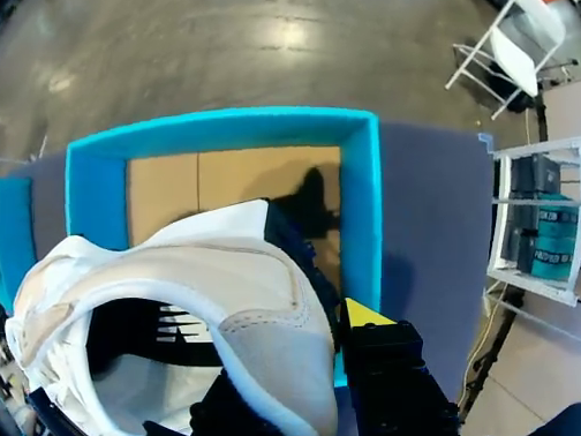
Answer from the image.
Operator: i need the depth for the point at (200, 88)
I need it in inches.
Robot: About 42.7 inches
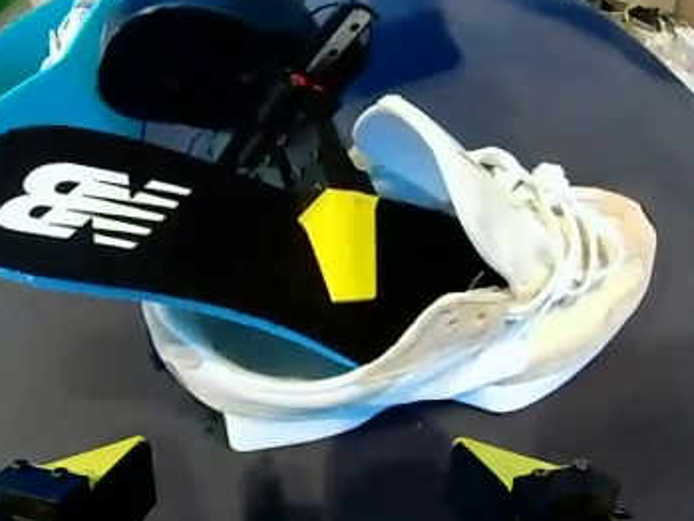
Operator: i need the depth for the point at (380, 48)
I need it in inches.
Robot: About 16.7 inches
